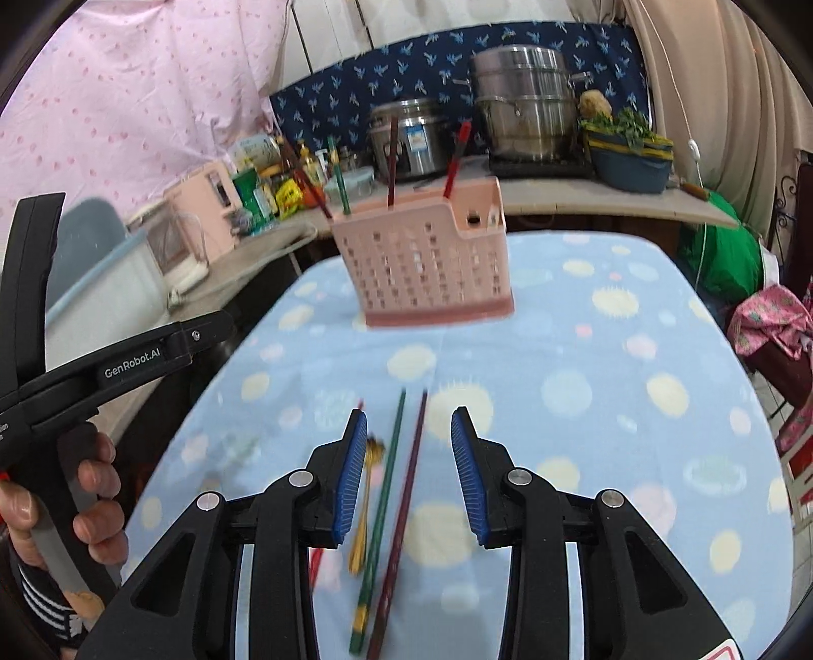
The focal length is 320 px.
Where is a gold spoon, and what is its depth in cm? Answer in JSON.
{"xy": [374, 455], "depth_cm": 25.2}
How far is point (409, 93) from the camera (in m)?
0.87
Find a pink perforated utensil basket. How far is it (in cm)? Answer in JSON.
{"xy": [427, 260], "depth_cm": 32.0}
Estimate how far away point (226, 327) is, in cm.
16.7
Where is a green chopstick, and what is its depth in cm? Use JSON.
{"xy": [365, 596], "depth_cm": 16.0}
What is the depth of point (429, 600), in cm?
15.4
